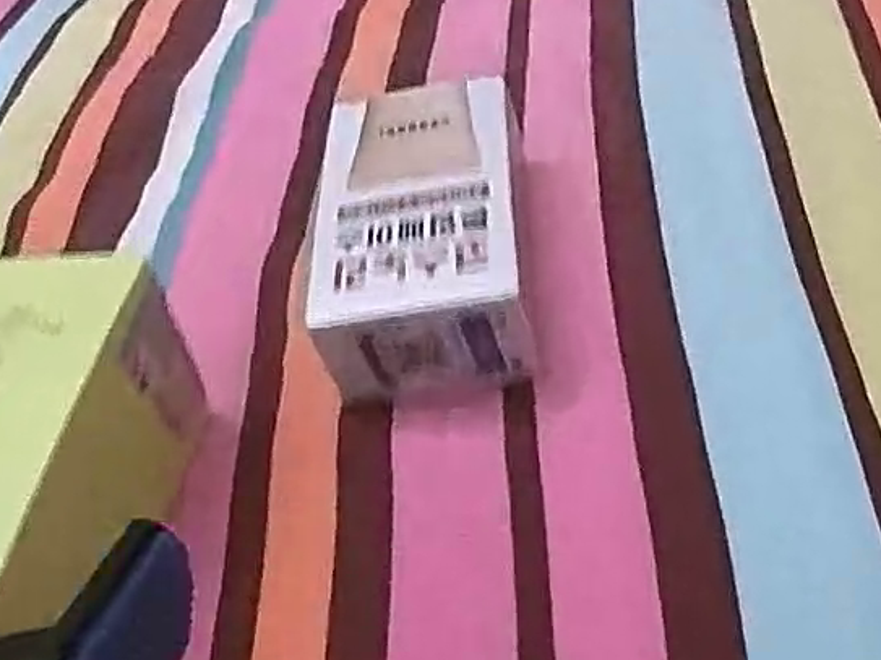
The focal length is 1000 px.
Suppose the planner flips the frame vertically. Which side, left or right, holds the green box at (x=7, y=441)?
left
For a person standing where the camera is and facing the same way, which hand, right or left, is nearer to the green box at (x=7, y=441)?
left
